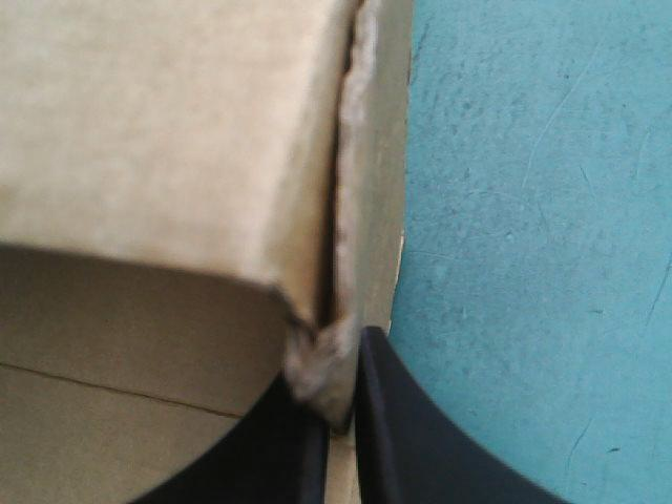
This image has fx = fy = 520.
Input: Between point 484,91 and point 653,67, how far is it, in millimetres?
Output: They're about 83 millimetres apart.
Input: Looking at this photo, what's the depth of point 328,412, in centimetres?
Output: The camera is 8.5 centimetres from point 328,412.
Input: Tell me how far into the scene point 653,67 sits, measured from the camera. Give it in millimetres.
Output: About 264 millimetres from the camera.
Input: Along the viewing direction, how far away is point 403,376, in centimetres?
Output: Its depth is about 9.6 centimetres.
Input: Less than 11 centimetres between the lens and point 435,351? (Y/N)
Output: N.
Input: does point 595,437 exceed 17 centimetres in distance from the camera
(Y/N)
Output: Y.
